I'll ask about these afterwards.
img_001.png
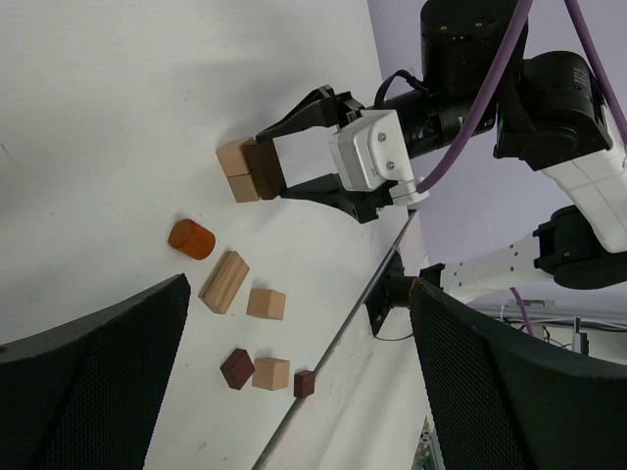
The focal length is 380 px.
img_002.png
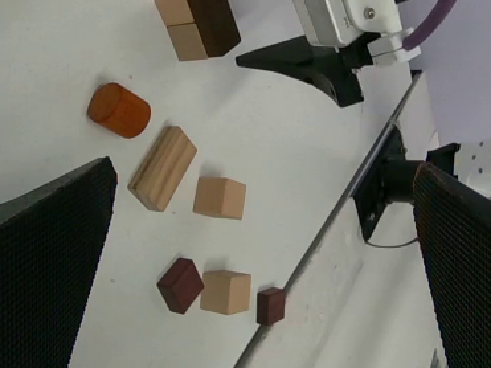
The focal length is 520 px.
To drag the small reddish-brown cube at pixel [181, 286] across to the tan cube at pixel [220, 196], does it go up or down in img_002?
Up
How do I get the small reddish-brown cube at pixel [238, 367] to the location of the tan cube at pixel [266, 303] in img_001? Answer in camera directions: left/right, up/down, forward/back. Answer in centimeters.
Right: 2.7cm, up: 6.3cm and forward: 2.5cm
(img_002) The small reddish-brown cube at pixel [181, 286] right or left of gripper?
Left
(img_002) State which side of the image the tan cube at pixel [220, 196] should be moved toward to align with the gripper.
Right
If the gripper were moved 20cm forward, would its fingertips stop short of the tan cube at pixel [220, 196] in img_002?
No
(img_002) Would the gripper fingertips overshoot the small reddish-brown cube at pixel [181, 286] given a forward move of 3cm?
No
